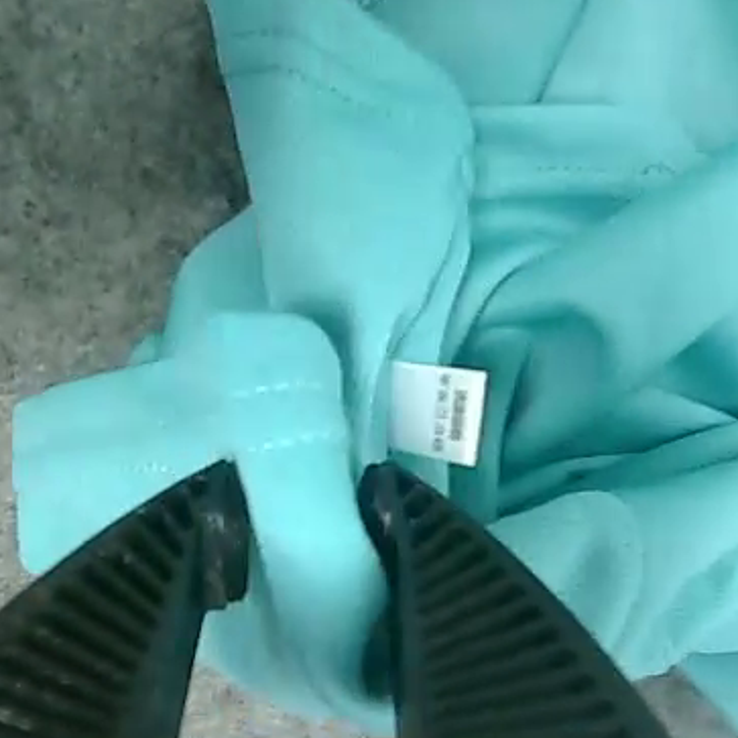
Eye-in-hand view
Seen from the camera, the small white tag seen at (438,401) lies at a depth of 15 cm.
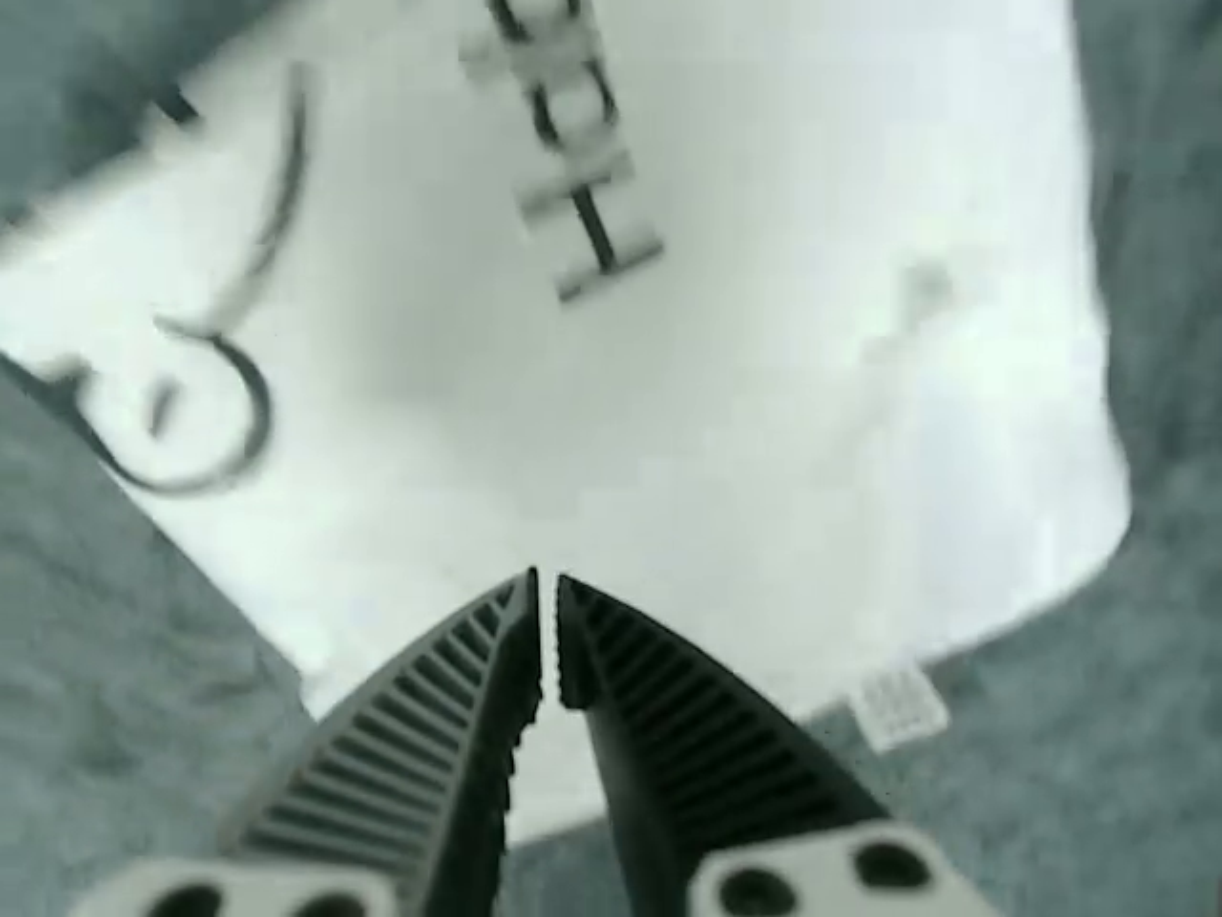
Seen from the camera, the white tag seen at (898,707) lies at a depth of 20 cm.
